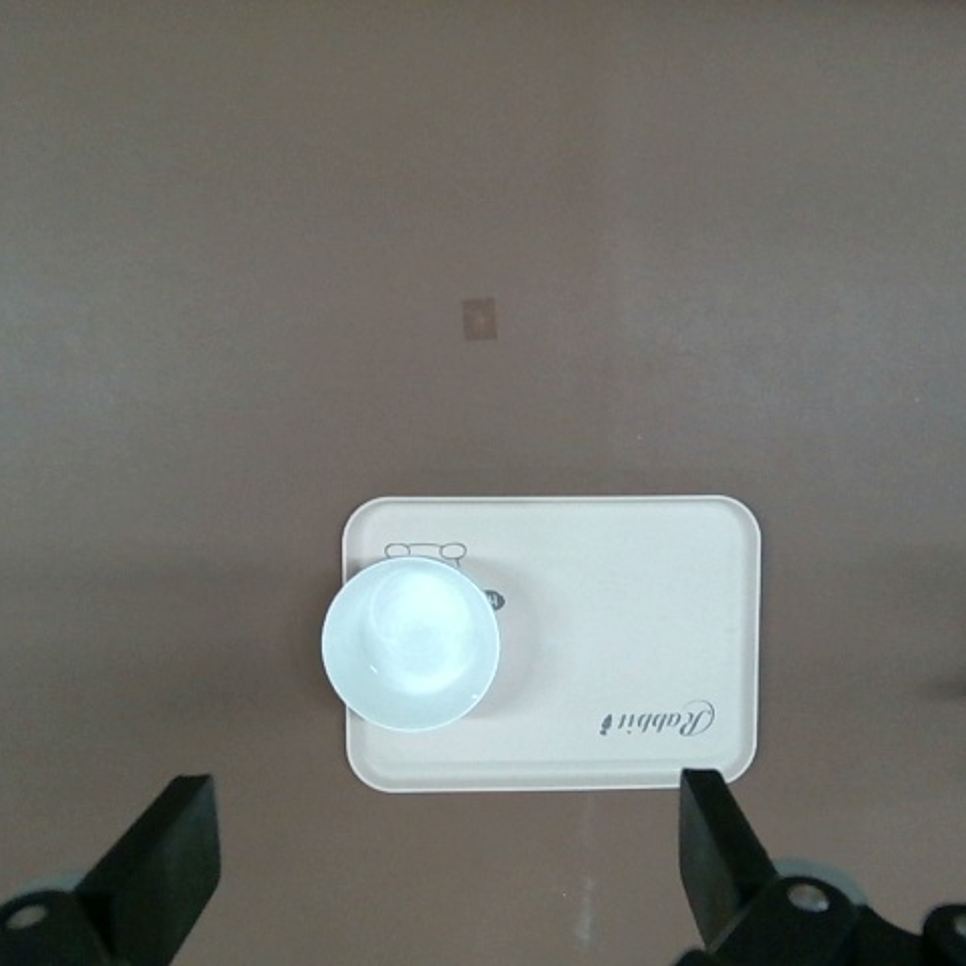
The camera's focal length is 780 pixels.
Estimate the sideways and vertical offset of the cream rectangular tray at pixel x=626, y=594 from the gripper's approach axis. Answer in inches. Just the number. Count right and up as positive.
4.0, -2.0
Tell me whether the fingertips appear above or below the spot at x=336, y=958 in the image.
above
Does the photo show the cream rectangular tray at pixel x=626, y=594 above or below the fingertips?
above
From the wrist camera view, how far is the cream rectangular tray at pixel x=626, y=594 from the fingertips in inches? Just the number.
16.9
